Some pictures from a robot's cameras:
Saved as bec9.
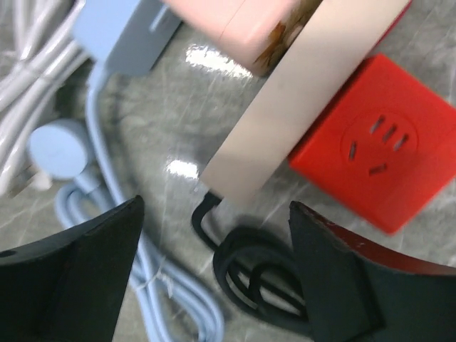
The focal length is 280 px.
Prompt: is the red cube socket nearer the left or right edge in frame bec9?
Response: Right.

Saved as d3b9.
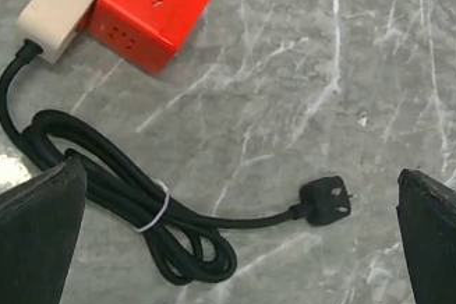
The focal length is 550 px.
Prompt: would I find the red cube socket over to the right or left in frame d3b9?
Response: Left.

